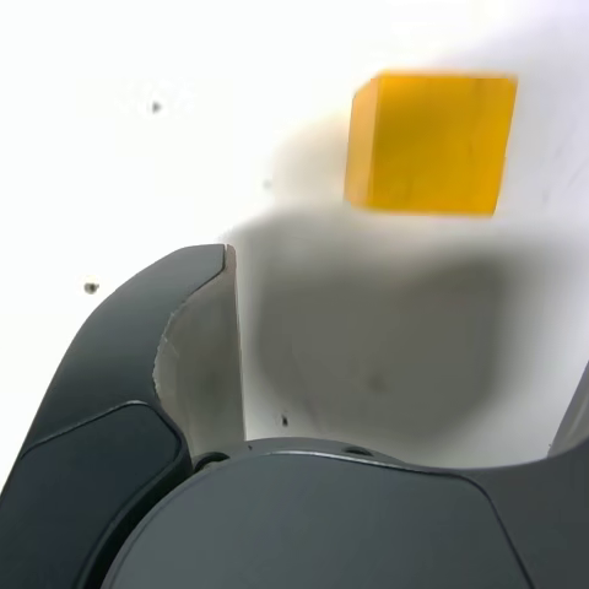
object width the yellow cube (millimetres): 50
